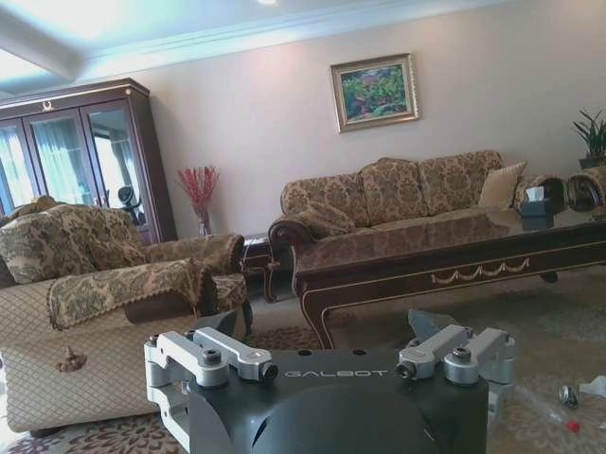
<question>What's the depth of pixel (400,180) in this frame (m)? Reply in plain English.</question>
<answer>Estimated at 3.39 metres.</answer>
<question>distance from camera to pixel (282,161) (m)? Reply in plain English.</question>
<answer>About 3.66 metres from the camera.</answer>
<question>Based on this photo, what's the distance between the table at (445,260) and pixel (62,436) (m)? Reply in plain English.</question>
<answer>About 1.82 metres.</answer>
